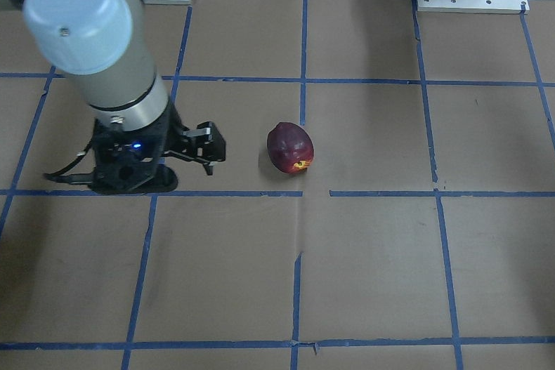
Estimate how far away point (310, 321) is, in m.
0.75
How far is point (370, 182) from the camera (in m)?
0.87
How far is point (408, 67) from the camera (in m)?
1.00
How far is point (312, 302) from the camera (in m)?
0.77
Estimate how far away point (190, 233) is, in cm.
80.9
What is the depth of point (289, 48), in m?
1.01
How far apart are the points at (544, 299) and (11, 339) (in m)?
0.81
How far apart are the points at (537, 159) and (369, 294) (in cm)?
40.0
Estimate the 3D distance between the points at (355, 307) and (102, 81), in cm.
52.4
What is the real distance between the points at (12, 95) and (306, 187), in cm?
58.4
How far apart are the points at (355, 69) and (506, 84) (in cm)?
30.7
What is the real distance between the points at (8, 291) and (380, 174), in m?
0.62
